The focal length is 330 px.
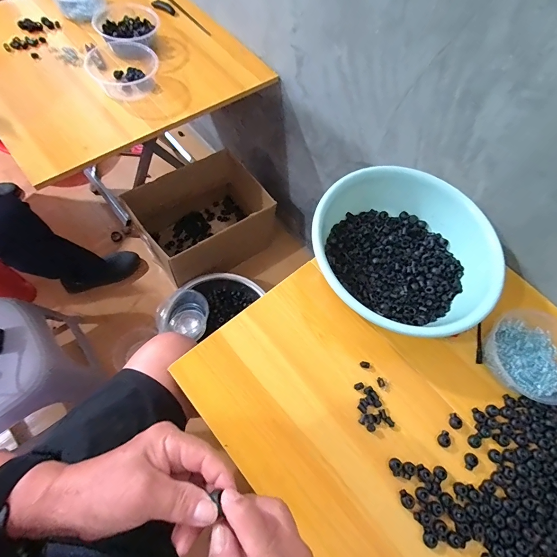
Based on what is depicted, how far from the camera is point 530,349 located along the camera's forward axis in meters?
0.534

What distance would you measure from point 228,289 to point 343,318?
0.577 m

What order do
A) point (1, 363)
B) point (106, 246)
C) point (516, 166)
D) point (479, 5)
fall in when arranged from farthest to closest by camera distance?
1. point (106, 246)
2. point (1, 363)
3. point (516, 166)
4. point (479, 5)

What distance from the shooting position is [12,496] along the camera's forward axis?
9.33 inches

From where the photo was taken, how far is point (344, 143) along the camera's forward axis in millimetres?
791

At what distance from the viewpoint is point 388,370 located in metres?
0.524

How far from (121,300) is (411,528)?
0.983 m

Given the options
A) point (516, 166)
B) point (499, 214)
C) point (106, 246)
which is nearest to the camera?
point (516, 166)

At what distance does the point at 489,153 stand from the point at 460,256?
0.579 ft

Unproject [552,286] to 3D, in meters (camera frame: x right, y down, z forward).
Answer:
(0.485, 0.015, 0.584)

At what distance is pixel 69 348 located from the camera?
3.347 ft

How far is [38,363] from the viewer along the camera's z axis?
716 mm

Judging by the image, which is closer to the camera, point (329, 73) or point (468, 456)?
point (468, 456)

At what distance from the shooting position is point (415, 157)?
669mm

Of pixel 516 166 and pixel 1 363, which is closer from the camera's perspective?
pixel 516 166

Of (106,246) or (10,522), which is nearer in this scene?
(10,522)

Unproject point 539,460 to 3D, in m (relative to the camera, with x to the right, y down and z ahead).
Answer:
(0.381, 0.266, 0.483)

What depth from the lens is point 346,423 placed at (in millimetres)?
483

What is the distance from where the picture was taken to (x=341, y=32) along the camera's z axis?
2.101ft

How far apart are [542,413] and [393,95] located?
59.7cm

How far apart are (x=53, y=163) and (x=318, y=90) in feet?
2.389

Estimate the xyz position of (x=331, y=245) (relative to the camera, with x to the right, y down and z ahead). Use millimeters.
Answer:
(93, -58, 583)

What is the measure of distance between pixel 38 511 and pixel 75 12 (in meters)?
1.129
